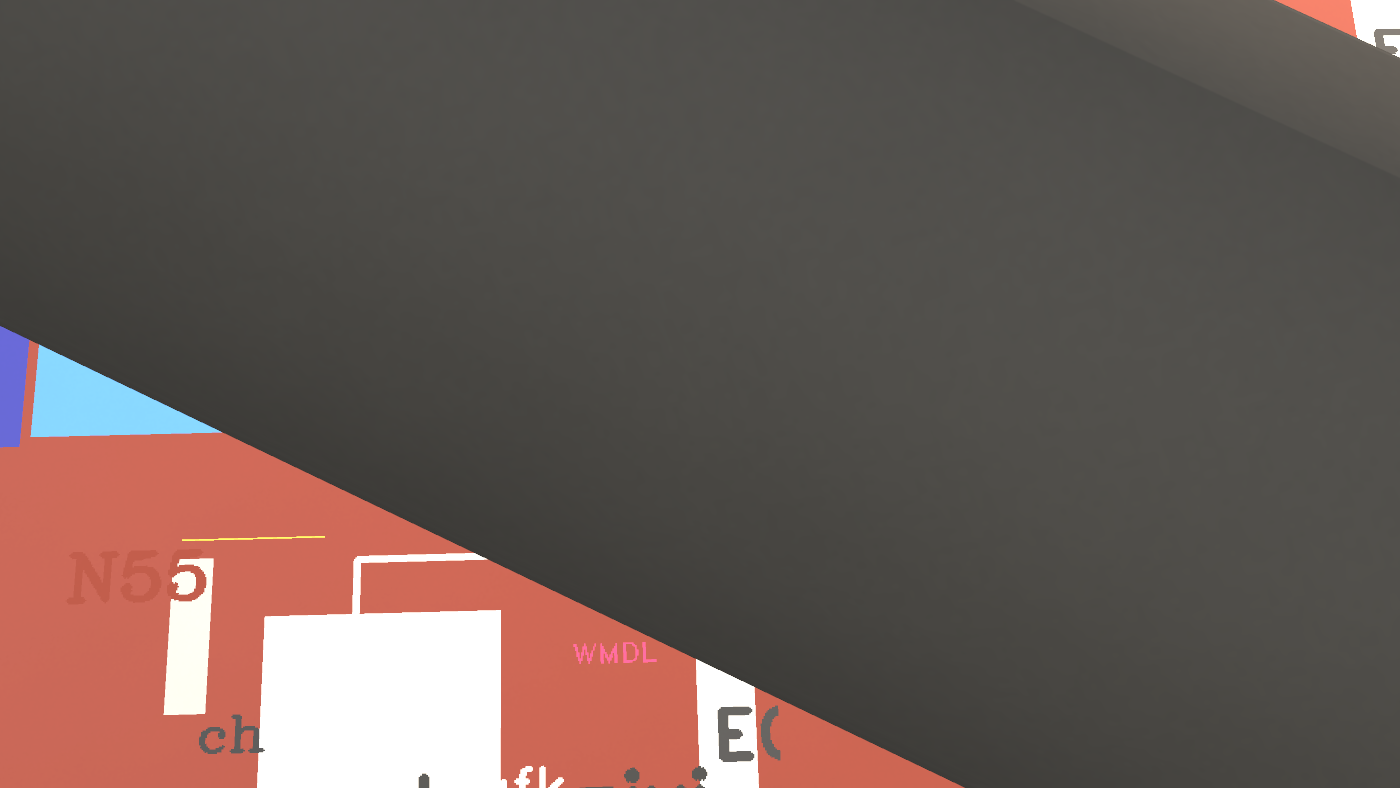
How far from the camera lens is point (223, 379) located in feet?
0.42

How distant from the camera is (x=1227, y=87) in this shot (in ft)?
0.39

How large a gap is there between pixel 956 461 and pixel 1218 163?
20mm

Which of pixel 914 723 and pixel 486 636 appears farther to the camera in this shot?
pixel 486 636

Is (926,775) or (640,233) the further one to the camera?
(926,775)

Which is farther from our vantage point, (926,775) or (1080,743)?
(926,775)

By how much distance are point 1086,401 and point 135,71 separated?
51 mm

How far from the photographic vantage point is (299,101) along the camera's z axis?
0.12 m

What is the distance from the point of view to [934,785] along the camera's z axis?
47.2cm

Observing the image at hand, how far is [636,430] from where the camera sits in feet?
0.39

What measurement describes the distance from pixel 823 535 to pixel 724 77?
0.02 meters

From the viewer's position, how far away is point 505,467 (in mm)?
124

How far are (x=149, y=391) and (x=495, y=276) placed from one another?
0.102 ft

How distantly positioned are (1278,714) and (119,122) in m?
0.07

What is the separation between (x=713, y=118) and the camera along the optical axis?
116mm

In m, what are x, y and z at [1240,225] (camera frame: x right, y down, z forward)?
(0.027, -0.008, 0.116)

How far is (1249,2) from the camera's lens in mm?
127

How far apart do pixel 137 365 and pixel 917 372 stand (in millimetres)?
45

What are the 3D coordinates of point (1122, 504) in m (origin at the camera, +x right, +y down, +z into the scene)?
(0.021, 0.005, 0.115)

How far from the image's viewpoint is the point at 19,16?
0.389 ft

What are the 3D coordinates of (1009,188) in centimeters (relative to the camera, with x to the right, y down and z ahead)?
(1.5, -1.0, 11.5)
